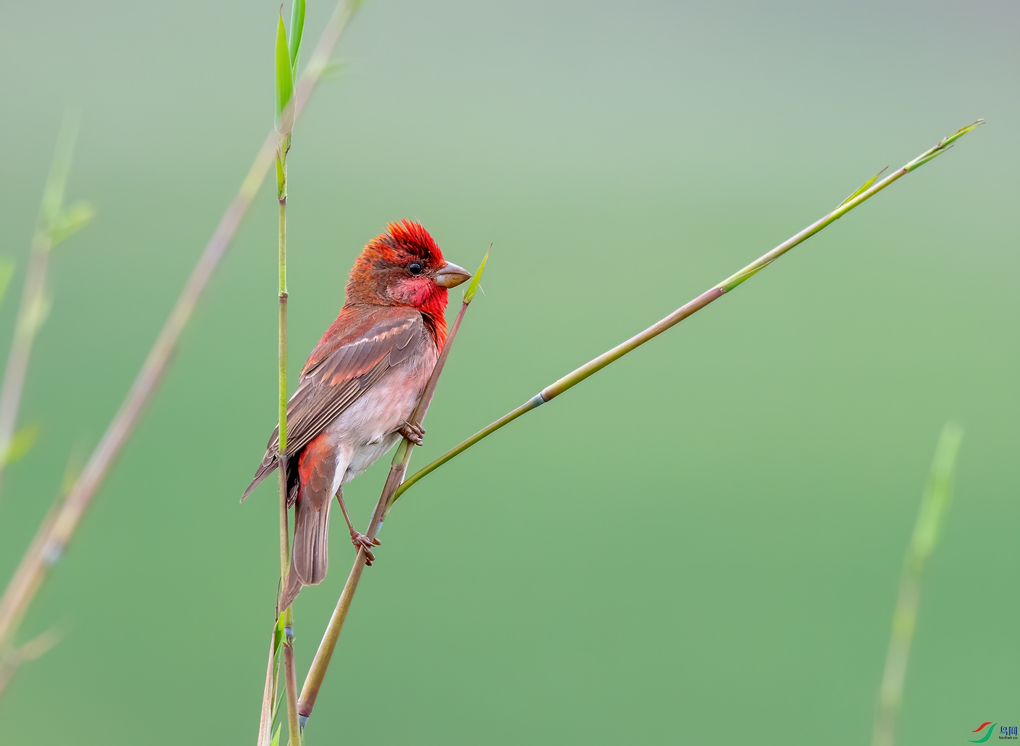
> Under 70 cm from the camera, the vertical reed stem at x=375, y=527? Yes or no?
yes
